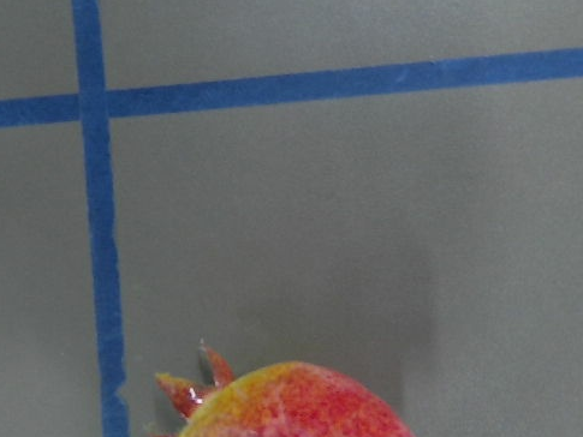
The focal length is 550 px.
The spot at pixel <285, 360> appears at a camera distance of 19.7 cm.
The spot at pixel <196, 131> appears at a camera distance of 19.6 cm.
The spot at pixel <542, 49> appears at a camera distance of 19.2 cm.
